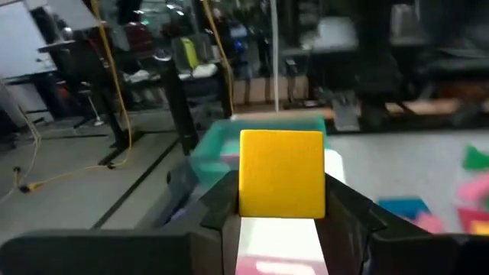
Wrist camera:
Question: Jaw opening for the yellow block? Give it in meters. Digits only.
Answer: 0.030

